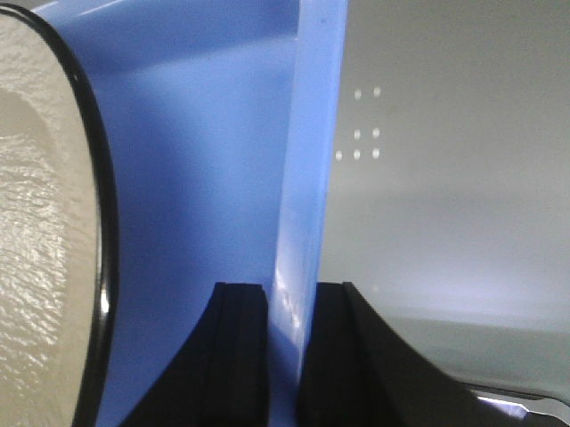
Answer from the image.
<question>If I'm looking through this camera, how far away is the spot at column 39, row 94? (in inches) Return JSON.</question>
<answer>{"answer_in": 5.6}</answer>
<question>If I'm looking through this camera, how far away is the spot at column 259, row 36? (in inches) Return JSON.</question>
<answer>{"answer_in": 6.4}</answer>
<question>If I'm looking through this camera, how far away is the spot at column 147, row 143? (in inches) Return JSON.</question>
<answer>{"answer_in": 7.6}</answer>
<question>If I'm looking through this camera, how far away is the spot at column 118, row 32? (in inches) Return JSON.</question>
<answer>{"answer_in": 7.1}</answer>
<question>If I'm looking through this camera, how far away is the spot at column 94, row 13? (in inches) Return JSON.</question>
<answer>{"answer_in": 6.8}</answer>
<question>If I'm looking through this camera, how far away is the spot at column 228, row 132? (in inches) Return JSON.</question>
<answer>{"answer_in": 6.8}</answer>
